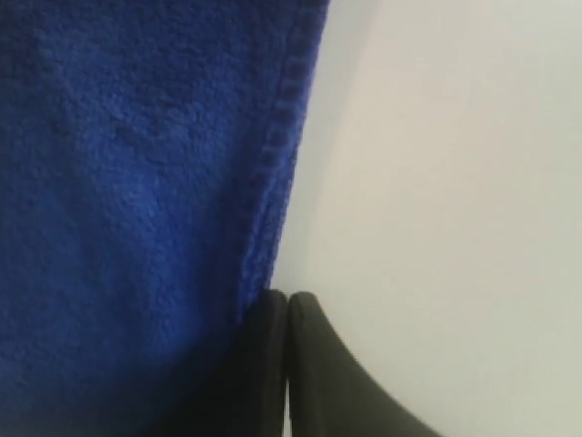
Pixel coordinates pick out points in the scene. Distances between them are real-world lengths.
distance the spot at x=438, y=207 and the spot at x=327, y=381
6.4 centimeters
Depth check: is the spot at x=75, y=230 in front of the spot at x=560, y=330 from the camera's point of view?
yes
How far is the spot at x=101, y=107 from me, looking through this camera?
10.7 centimeters
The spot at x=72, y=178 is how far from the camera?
10.9 centimeters
